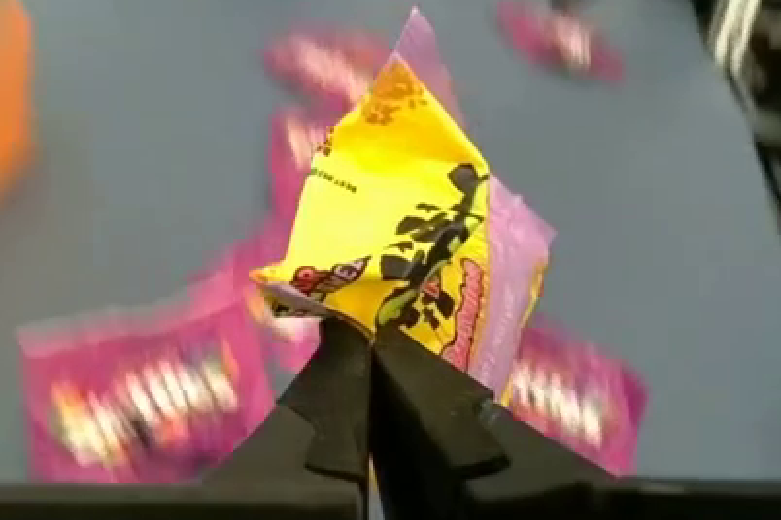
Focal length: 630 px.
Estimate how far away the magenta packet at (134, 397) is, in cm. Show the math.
Real size ≈ 8.1 cm
Edge pixels: (30, 428), (263, 360)
Size in pixels = √((263 - 30)² + (428 - 360)²) = 243 px
Distance = focal length × real size / size in pixels = 630 × 8.1 / 243 = 21.0 cm
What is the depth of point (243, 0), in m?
0.41
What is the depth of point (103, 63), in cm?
34.7
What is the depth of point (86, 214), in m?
0.27
